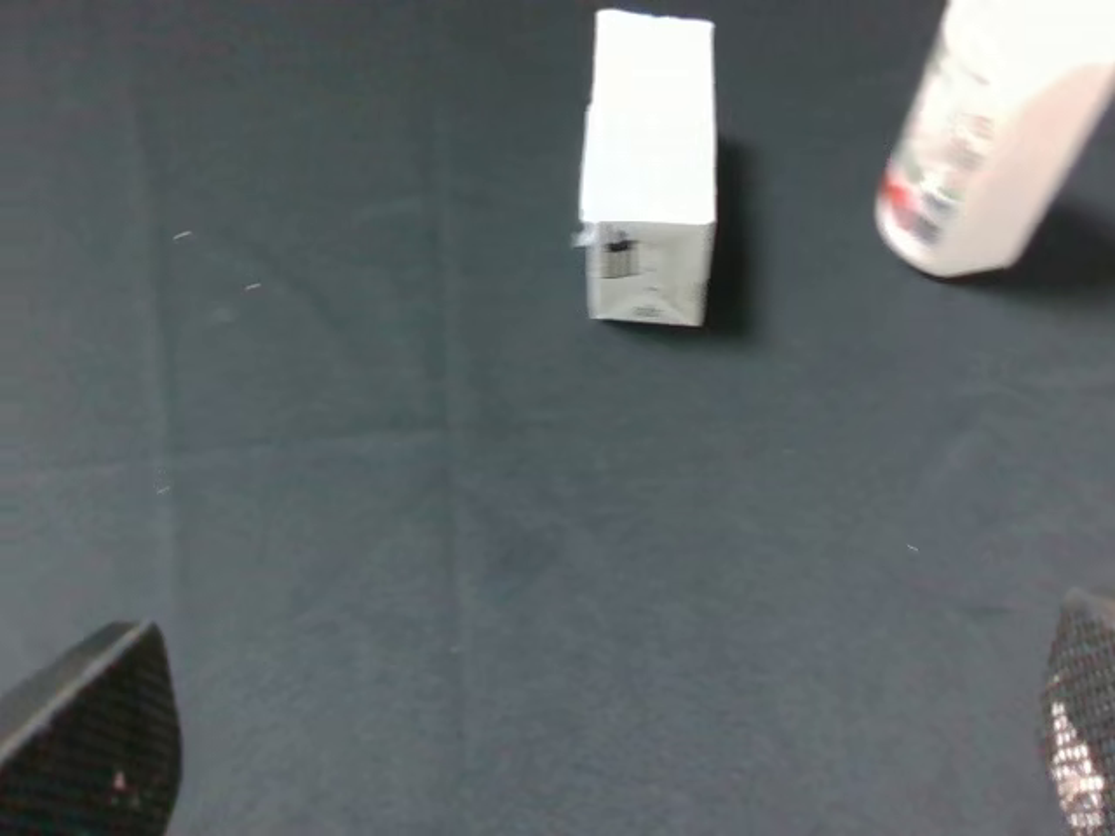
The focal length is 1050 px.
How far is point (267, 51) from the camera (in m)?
0.48
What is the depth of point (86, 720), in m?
0.09
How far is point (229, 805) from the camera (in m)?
0.32
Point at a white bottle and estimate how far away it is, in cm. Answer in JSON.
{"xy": [1020, 74], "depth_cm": 33.8}
